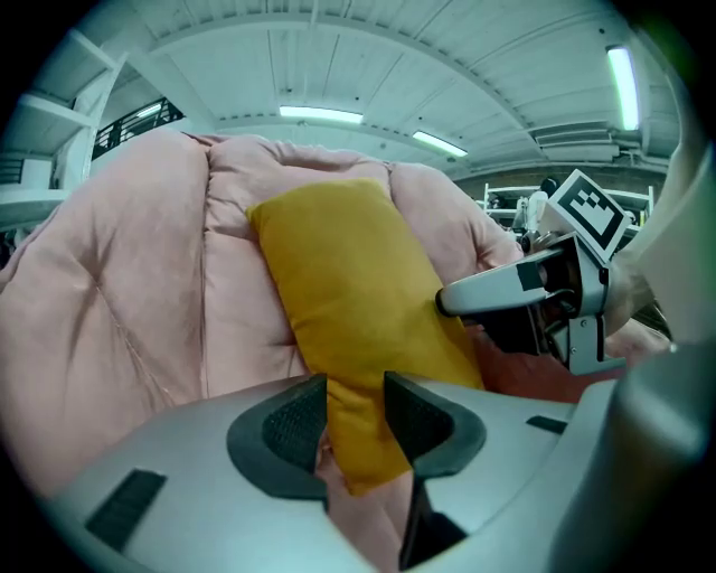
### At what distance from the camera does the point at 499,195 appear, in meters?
around 2.685 m

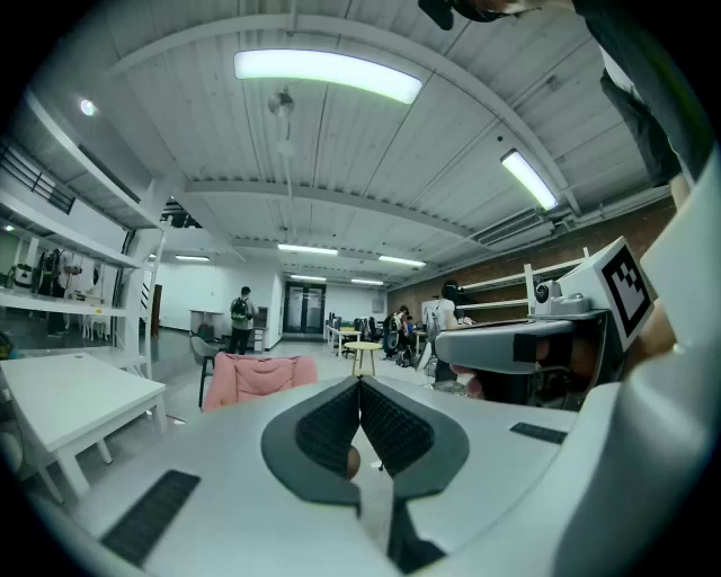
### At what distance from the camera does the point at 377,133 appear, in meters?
around 1.385 m

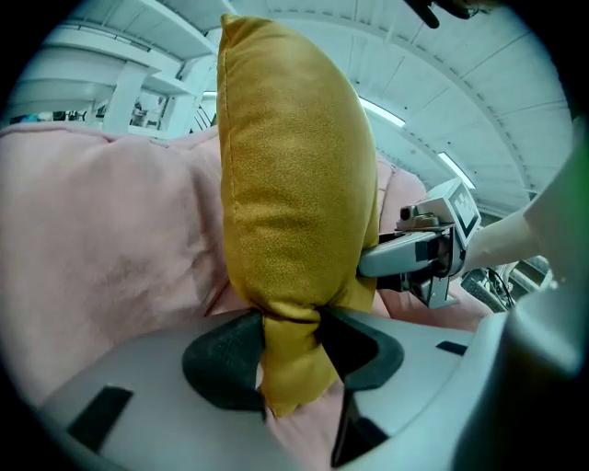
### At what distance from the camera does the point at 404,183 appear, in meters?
around 0.427 m

